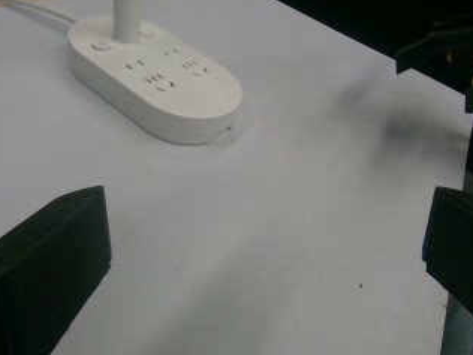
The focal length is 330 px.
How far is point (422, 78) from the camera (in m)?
0.50
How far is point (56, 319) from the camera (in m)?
0.07
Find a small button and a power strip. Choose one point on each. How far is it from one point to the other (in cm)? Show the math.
Small button: pixel (101, 45), depth ≈ 28.3 cm
Power strip: pixel (169, 89), depth ≈ 26.9 cm
Gap across the image ≈ 7.6 cm
Depth gap = 28.3 - 26.9 = 1.4 cm
Total distance = sqrt(gap across the image^2 + depth gap^2) = sqrt(7.6^2 + 1.4^2) = 7.7 cm
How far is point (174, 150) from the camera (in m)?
0.27
